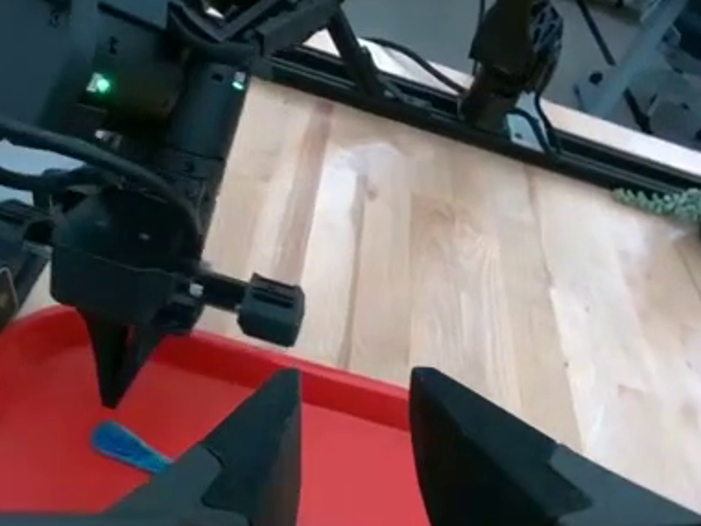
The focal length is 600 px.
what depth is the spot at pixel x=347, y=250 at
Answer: 524 mm
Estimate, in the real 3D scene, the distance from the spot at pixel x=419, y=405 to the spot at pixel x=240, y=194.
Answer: 453 mm
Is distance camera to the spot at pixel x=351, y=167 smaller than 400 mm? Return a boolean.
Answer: false
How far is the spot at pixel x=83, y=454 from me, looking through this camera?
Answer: 325 mm
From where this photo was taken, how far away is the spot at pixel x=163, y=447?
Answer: 344 mm
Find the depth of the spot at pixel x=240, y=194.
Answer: 530 mm
